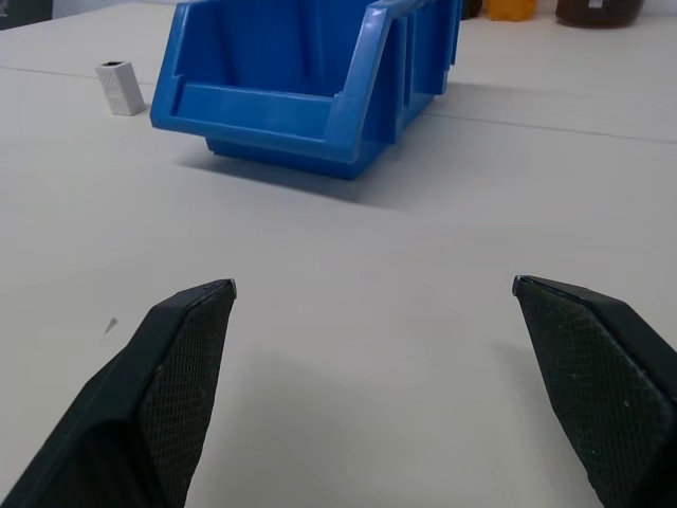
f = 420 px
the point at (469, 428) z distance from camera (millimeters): 108
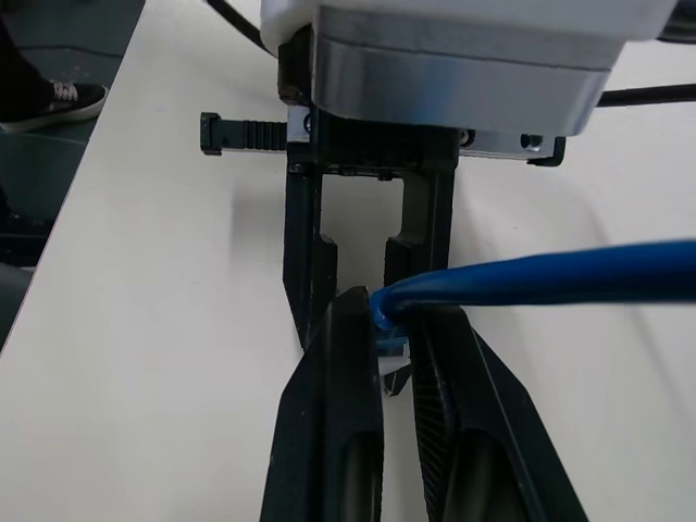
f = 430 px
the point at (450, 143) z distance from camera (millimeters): 118
